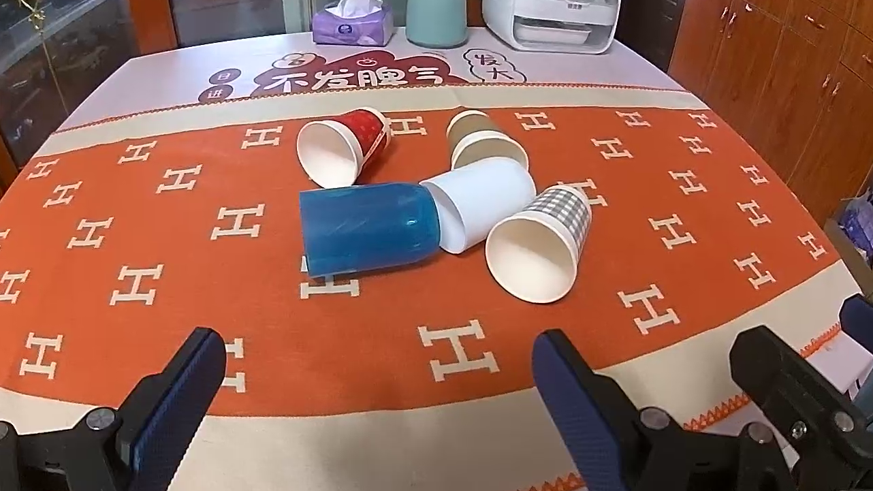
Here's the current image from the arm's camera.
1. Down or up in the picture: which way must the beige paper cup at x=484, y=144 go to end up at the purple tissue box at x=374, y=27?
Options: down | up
up
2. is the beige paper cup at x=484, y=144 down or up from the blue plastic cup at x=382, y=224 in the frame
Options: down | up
up
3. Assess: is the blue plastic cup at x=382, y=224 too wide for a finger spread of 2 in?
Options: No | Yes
Yes
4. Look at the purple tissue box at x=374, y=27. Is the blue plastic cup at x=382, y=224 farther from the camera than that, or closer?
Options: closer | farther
closer
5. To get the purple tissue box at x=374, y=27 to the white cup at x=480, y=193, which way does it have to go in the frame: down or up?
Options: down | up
down
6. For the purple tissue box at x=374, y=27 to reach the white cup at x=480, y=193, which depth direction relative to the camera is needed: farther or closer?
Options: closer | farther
closer
